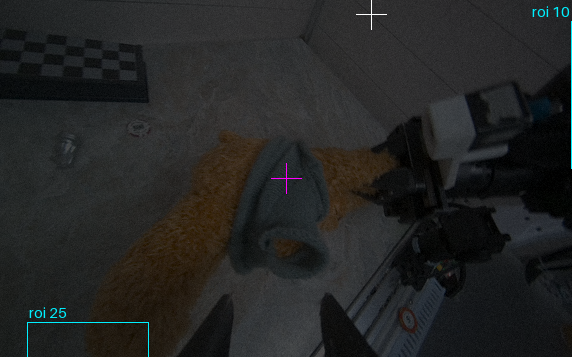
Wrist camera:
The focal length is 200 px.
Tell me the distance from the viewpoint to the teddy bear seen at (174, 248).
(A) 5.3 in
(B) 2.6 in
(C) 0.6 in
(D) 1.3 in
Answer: A
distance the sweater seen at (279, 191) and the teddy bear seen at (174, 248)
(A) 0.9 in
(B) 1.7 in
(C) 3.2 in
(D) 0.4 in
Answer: C
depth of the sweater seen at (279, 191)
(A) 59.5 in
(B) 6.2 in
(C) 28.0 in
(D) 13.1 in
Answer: B
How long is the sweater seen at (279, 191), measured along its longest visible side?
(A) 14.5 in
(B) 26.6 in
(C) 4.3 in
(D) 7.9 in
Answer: C
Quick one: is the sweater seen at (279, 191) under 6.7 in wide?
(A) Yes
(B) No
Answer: A
